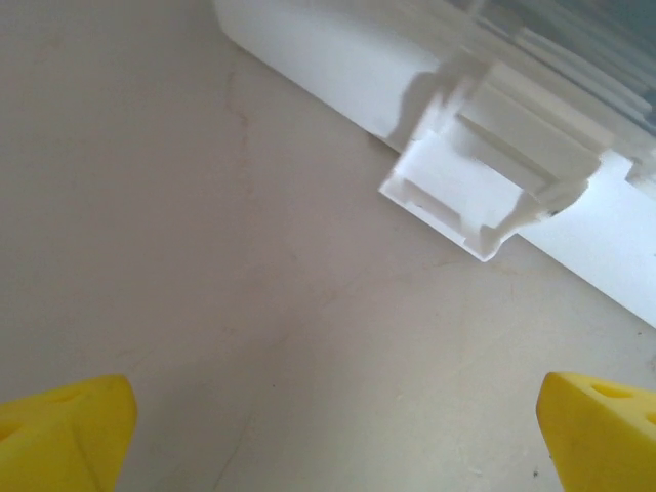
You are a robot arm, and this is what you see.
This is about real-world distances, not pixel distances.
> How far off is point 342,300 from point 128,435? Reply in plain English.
Roughly 7.9 cm.
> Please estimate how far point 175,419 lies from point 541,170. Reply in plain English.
That's roughly 13.5 cm.
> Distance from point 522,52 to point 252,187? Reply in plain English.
Best guess: 10.0 cm.
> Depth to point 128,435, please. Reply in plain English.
Depth: 9.3 cm.
